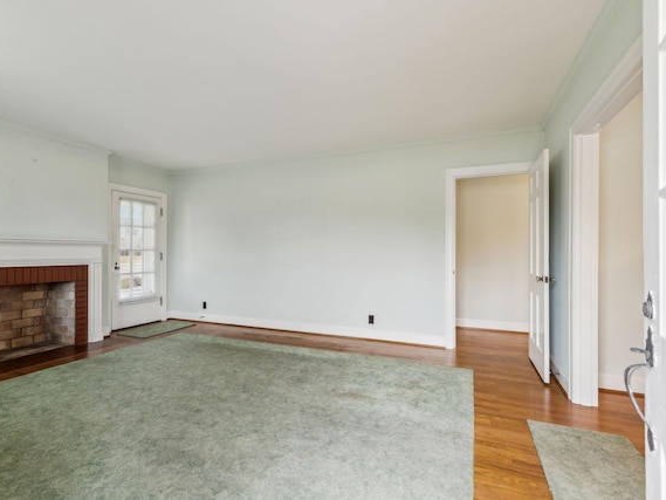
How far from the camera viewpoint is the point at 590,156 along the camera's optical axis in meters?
2.55

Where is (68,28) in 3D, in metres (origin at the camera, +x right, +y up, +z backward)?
(-1.62, 1.36, -2.06)

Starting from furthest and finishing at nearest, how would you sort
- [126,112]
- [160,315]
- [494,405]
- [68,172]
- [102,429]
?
[160,315], [68,172], [126,112], [494,405], [102,429]

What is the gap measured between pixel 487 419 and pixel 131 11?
336cm

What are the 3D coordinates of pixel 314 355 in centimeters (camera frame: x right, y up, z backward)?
(-21, -116, -373)

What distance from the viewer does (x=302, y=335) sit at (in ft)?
15.3

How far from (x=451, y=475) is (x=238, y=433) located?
4.11ft

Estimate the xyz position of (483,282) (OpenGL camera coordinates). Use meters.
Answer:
(2.30, -0.50, -5.18)

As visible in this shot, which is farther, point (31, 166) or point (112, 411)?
point (31, 166)

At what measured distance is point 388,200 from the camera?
438cm

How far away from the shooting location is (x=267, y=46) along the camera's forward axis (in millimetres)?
2243

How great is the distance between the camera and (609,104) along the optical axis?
209 cm

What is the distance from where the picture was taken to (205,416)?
7.61ft

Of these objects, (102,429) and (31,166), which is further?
(31,166)

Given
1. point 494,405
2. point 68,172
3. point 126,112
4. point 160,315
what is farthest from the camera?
point 160,315

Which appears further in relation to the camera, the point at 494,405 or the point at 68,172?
the point at 68,172

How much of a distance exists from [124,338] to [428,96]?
181 inches

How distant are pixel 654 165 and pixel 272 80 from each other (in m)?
2.55

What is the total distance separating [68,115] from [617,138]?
16.5 feet

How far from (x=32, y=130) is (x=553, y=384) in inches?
230

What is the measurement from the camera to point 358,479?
5.54 feet

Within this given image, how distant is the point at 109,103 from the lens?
308cm

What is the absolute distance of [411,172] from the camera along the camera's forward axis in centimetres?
427
